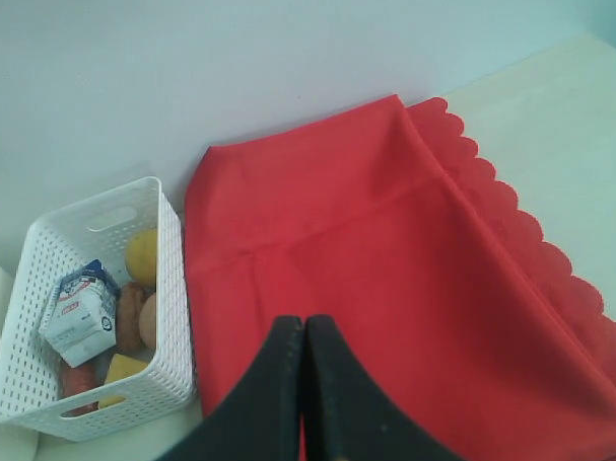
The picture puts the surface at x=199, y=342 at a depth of forty-four centimetres.
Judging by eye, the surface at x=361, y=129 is fifty-three centimetres from the camera.
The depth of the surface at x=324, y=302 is forty-five centimetres.
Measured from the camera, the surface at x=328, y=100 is fifty-four centimetres away.
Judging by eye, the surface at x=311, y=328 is eleven centimetres from the camera.
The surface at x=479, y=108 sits fifty-five centimetres from the camera.
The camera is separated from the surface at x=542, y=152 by forty-nine centimetres.
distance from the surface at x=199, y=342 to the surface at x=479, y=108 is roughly thirty-eight centimetres
